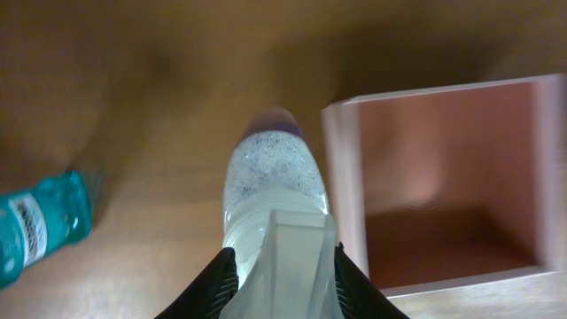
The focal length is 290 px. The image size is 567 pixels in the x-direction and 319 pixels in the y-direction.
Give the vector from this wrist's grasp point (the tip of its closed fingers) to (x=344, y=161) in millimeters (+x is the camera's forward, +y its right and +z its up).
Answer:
(163, 55, 32)

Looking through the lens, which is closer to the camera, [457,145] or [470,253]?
[470,253]

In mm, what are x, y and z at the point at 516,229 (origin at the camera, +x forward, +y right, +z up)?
(307, 250, -75)

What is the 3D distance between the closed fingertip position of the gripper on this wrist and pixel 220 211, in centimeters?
26.5

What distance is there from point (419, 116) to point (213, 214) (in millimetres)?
277

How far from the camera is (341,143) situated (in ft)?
0.86

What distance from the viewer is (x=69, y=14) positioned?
1.029ft

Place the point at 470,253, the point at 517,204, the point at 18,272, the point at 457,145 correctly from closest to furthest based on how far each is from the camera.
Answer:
the point at 18,272 → the point at 517,204 → the point at 470,253 → the point at 457,145

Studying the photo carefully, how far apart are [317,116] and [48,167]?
31.9 cm

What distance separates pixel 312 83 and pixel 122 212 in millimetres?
272

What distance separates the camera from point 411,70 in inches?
13.50

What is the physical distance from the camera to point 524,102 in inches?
10.99

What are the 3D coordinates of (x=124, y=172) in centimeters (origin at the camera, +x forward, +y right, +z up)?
(33.6, -18.8, -1.4)

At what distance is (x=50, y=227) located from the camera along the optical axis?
10.82 inches

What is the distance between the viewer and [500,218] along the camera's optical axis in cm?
33.0

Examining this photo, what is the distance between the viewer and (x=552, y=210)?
11.00 inches

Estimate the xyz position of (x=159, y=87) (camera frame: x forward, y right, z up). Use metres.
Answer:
(0.328, -0.142, 0.083)

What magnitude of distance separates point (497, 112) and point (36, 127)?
20.62 inches

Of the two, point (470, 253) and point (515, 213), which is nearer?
point (515, 213)

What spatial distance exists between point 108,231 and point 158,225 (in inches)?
2.34

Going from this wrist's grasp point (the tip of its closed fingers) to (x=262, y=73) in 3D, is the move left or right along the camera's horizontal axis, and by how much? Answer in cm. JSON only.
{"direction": "left", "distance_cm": 2.4}

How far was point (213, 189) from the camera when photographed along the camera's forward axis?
34.4 cm

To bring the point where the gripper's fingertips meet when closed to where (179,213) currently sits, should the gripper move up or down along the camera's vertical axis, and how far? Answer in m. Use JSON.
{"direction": "down", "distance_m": 0.030}

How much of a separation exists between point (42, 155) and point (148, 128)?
0.414ft

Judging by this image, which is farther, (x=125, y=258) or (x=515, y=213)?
(x=125, y=258)

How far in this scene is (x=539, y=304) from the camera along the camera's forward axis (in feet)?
1.28

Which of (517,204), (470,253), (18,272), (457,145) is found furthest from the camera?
(457,145)
